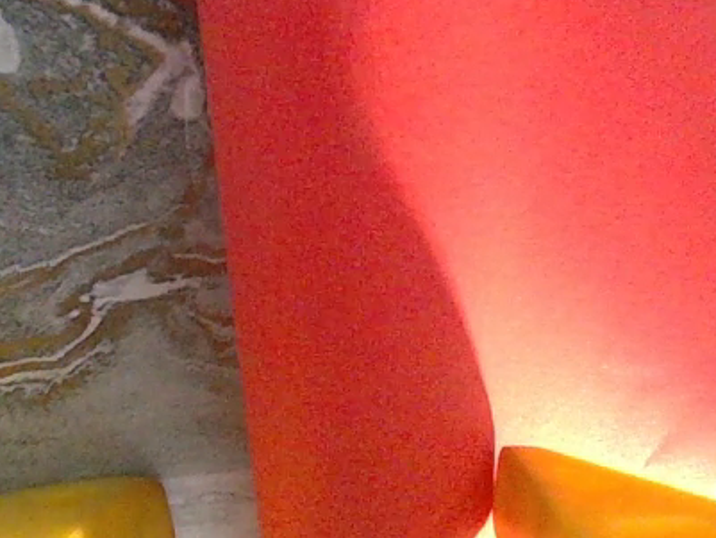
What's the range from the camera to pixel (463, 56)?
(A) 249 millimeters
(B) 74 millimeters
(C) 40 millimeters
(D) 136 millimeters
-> (B) 74 millimeters
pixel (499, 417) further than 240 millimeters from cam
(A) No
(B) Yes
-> (A) No
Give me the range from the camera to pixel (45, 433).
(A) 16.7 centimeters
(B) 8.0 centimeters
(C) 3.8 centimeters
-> (B) 8.0 centimeters
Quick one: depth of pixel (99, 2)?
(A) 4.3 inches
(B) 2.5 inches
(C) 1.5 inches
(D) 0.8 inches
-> (B) 2.5 inches
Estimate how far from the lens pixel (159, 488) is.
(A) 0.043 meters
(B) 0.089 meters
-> (B) 0.089 meters
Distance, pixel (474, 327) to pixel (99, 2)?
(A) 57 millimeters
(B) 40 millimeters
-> (A) 57 millimeters
